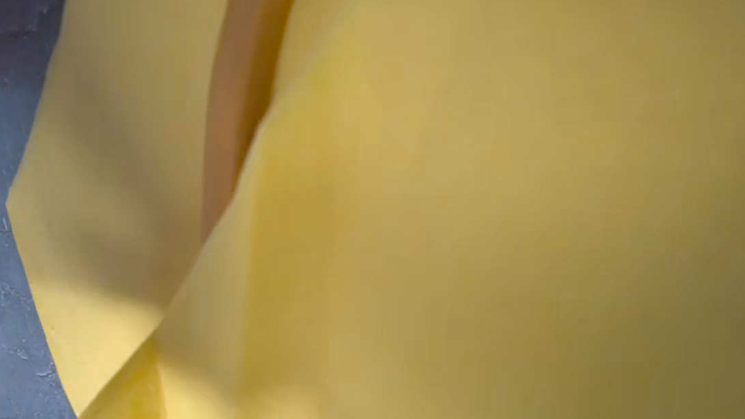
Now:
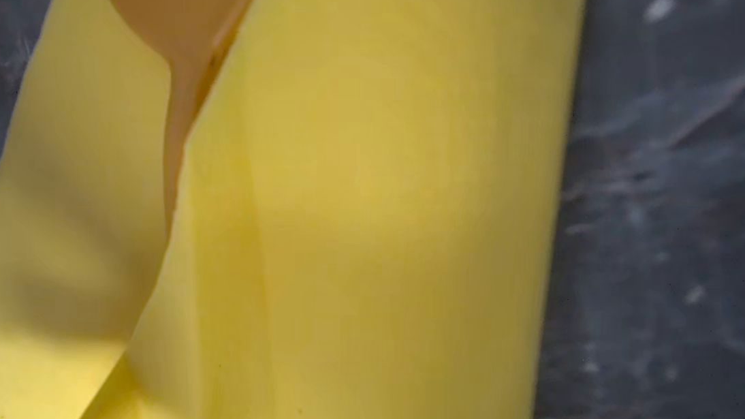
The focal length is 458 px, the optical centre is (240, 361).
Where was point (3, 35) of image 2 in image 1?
out of view
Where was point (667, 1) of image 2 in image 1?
out of view
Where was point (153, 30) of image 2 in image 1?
out of view
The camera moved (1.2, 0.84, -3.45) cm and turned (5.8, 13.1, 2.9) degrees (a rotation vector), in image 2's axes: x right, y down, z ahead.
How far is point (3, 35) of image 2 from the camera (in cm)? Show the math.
In image 1: out of view, so can't triangulate
Depth ≈ 11.6 cm
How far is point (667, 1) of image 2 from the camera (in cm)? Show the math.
In image 1: out of view, so can't triangulate
Depth ≈ 5.0 cm
